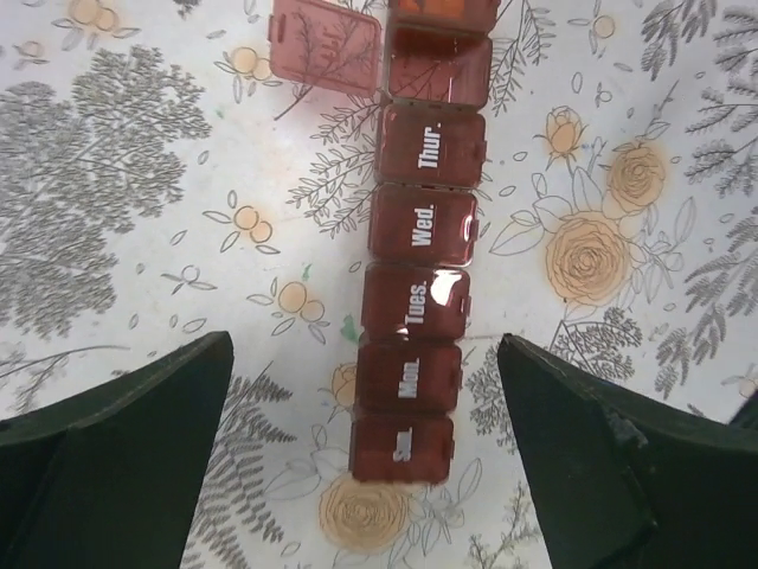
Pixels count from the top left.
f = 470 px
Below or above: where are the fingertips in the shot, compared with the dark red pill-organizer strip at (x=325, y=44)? Below
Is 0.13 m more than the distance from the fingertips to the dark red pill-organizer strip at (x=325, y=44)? Yes
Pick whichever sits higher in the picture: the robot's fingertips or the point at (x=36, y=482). The robot's fingertips
